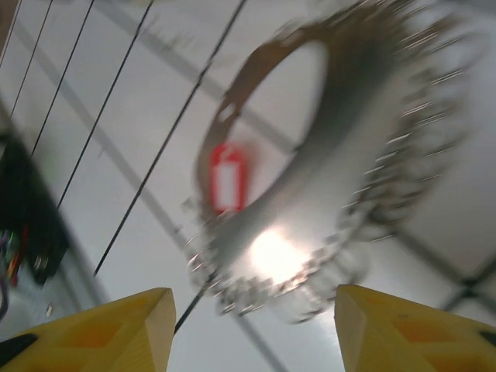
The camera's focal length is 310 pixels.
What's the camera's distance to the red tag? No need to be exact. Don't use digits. One hundred eighty-nine millimetres.
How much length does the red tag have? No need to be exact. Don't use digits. Forty-three millimetres.
